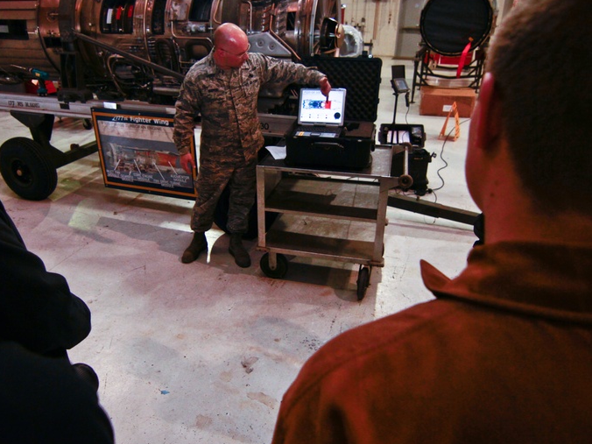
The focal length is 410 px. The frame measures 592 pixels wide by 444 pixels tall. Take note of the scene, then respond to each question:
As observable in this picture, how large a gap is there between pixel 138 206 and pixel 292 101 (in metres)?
1.79

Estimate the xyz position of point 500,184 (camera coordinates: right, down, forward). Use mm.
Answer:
(268, -51, 557)

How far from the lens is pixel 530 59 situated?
47 centimetres

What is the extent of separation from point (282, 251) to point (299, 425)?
2193mm

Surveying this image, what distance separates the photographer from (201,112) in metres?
2.68

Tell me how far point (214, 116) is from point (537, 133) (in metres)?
2.40

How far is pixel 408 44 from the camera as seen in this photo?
1183 centimetres

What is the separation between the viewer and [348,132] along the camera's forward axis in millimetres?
2568

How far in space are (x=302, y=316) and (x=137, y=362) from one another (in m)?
0.96

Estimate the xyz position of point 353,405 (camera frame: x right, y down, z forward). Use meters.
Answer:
(0.06, 0.21, 0.49)

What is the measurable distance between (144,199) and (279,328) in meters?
2.24

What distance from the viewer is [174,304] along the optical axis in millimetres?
2594

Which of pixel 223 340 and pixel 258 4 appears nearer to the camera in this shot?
pixel 223 340

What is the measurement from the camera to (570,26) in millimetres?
447

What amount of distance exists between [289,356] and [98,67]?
3212 mm

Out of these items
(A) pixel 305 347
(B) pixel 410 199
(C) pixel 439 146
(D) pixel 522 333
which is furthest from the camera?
(C) pixel 439 146

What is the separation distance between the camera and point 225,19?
3056mm

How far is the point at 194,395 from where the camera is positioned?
2023mm

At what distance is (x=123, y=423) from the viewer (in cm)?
189

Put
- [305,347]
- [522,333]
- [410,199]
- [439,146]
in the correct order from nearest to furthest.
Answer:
[522,333] < [305,347] < [410,199] < [439,146]

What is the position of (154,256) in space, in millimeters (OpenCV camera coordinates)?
(-1075, 254, 3077)

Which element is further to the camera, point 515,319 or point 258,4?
point 258,4

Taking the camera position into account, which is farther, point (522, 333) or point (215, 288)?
point (215, 288)
